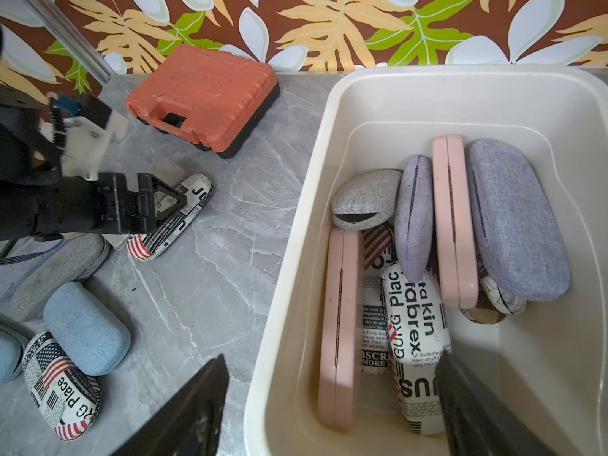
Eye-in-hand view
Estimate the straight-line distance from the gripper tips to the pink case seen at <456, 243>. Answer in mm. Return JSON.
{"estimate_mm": 177}

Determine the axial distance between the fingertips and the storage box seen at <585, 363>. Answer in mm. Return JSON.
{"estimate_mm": 56}

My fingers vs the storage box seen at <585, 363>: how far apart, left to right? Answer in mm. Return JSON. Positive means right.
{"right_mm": 177}

